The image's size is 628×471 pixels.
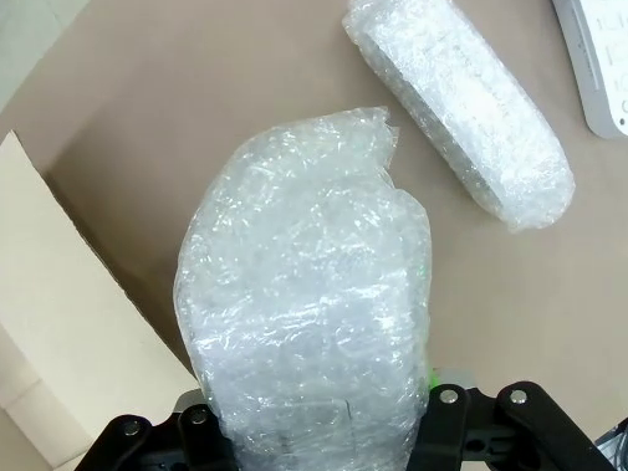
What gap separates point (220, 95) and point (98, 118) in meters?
0.113

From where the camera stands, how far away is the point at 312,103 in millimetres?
313

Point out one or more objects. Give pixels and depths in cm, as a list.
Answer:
- bare white unwrapped clock (616, 36): 22.7 cm

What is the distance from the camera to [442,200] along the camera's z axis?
315 mm

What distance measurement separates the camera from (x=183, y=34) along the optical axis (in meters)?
0.314

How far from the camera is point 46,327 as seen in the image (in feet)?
0.853

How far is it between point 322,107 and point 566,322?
25.6 centimetres

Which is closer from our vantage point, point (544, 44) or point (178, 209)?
point (544, 44)

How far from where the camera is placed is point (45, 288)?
0.827 ft

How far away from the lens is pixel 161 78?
32.5 cm

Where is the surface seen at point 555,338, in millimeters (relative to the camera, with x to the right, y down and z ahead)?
(197, 85, 325)

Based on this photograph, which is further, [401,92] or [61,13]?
[61,13]

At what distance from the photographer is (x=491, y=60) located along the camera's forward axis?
0.220 metres

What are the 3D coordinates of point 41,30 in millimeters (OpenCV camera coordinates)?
(-956, -723, 1267)

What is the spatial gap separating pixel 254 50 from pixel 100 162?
0.529 feet

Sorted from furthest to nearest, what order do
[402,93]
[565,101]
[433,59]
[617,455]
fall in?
[617,455], [565,101], [402,93], [433,59]

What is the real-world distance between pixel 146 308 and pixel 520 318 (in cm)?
31.2

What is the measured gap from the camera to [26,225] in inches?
9.60
